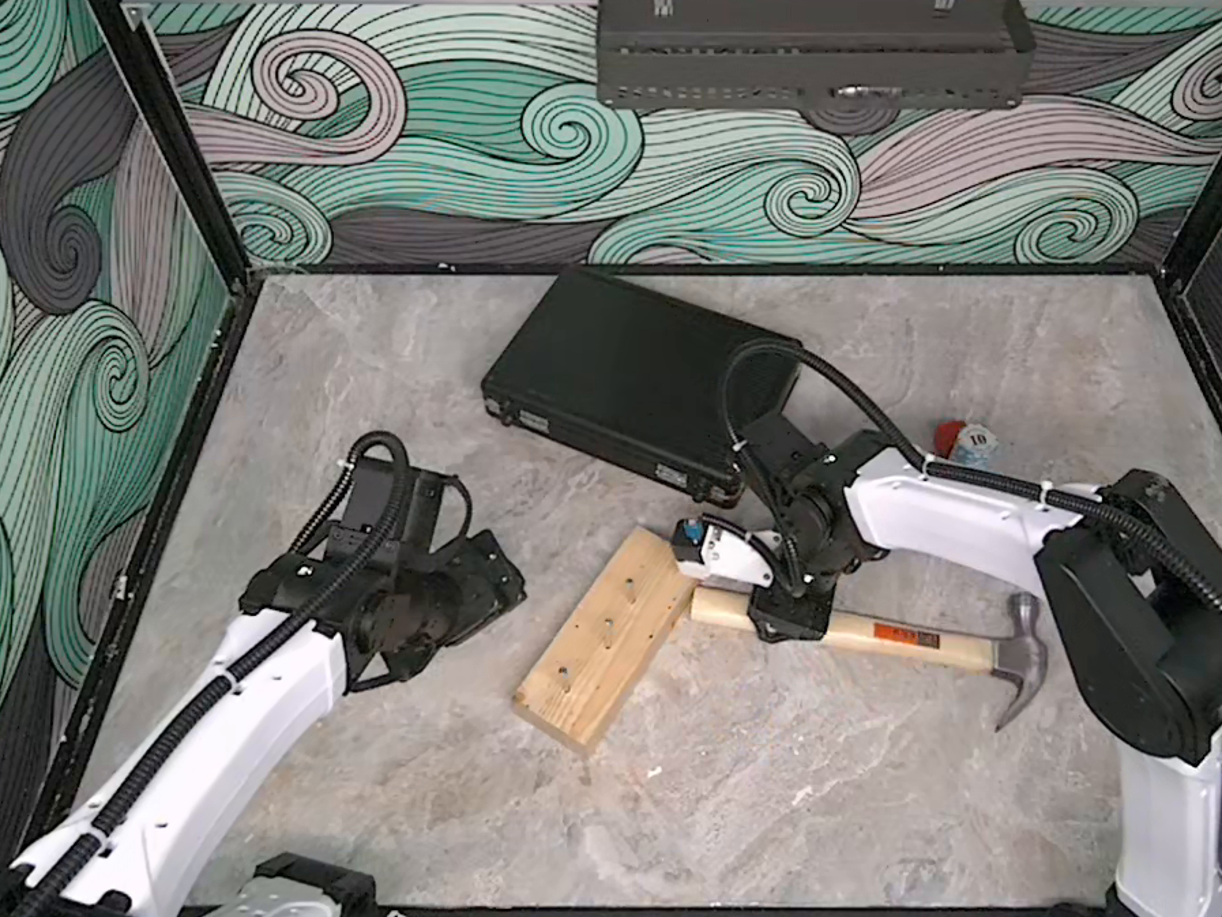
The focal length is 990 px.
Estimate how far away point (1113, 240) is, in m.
1.260
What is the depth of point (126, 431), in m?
1.038
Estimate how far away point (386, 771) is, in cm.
85.0
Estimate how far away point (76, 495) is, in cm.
94.9
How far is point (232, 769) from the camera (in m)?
0.483
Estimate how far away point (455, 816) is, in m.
0.828
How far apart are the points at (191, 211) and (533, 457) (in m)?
0.515
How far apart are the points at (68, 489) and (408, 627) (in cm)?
46.5
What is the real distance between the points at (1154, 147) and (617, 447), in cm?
71.9
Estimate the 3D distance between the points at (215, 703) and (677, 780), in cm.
45.5
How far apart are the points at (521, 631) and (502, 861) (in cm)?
19.9
